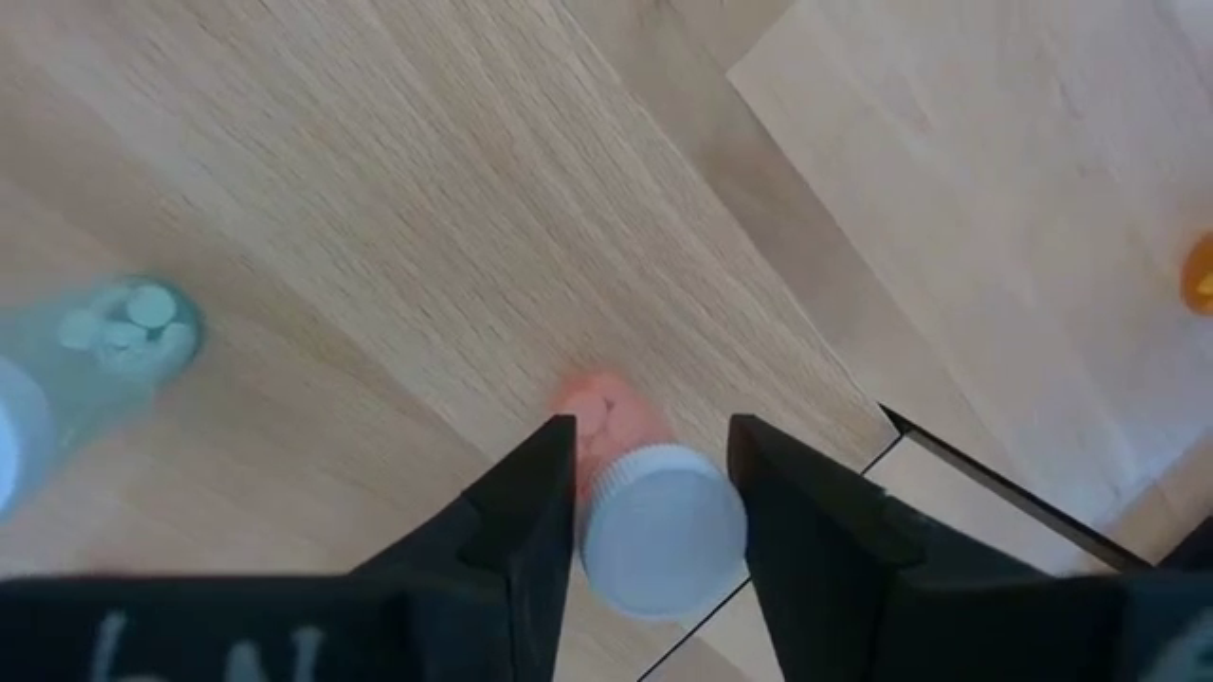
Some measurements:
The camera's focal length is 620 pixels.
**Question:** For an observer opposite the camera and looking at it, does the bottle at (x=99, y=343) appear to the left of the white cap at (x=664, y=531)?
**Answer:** No.

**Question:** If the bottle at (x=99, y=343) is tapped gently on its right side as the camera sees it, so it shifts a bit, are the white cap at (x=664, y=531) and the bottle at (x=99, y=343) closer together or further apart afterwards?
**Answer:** Further apart.

